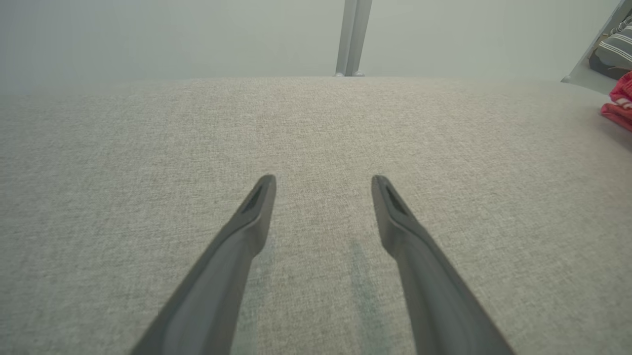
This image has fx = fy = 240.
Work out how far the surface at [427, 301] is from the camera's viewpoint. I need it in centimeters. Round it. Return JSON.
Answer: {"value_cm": 6}
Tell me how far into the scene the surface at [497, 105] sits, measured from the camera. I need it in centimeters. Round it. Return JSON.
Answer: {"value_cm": 27}
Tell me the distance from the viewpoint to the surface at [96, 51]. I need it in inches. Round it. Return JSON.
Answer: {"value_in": 18}
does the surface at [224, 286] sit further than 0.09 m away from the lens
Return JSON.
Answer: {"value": false}
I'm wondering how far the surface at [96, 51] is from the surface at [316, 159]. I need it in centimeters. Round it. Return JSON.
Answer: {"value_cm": 57}
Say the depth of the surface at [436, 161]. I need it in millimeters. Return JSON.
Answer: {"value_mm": 181}
